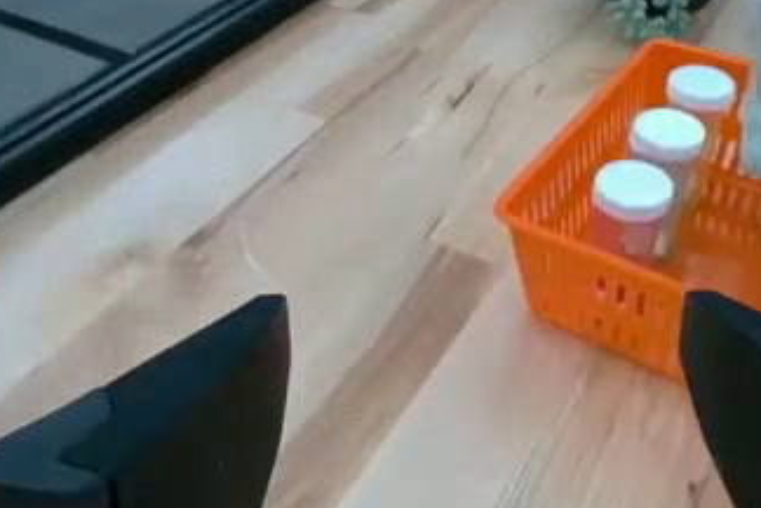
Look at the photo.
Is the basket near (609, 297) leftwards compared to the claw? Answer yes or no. No.
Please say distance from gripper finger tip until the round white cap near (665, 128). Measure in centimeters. 19.7 cm.
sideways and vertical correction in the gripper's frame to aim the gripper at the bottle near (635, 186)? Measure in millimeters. Right by 61 mm; down by 30 mm.
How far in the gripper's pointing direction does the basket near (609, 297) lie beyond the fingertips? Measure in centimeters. 13.2 cm.
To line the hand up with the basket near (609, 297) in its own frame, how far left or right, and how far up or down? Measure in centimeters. Right by 5.2 cm; down by 6.4 cm.
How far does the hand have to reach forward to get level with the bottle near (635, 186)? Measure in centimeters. 14.7 cm.
